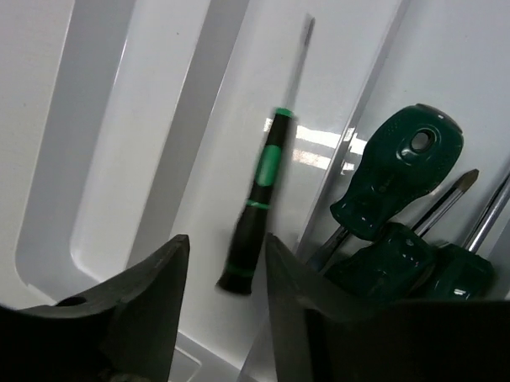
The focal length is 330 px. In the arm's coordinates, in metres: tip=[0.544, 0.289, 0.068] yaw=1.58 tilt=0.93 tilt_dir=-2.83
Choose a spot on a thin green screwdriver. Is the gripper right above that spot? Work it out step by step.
Thin green screwdriver: pixel (251, 229)
Where the gripper would land: (244, 238)
Gap right in the image ≈ 0.002 m
Gap up in the image ≈ 0.005 m
Image right, in the arm's axes = (cos(yaw), sin(yaw)) = (cos(1.58), sin(1.58)) = (-0.009, 1.000)
Image up, in the arm's axes = (-sin(yaw), cos(yaw)) = (-1.000, -0.009)
Move = gap right * image right + gap up * image up = 0.002 * (-0.009, 1.000) + 0.005 * (-1.000, -0.009) = (-0.005, 0.002) m
Goal = tip + move = (0.544, 0.289) + (-0.005, 0.002) = (0.539, 0.291) m
Length of the move = sqrt((-0.005)^2 + 0.002^2) = 0.005 m
Lined up (within 0.02 m)? 0.005 < 0.02, so yes
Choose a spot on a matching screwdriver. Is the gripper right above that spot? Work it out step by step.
Matching screwdriver: pixel (410, 155)
Where the gripper would land: (244, 238)
Gap right in the image ≈ 0.074 m
Gap up in the image ≈ 0.037 m
Image right, in the arm's axes = (cos(yaw), sin(yaw)) = (cos(1.58), sin(1.58)) = (-0.009, 1.000)
Image up, in the arm's axes = (-sin(yaw), cos(yaw)) = (-1.000, -0.009)
Move = gap right * image right + gap up * image up = 0.074 * (-0.009, 1.000) + 0.037 * (-1.000, -0.009) = (-0.038, 0.074) m
Goal = tip + move = (0.544, 0.289) + (-0.038, 0.074) = (0.506, 0.363) m
Length of the move = sqrt((-0.038)^2 + 0.074^2) = 0.083 m
Lined up (within 0.02 m)? 0.083 >= 0.02, so no
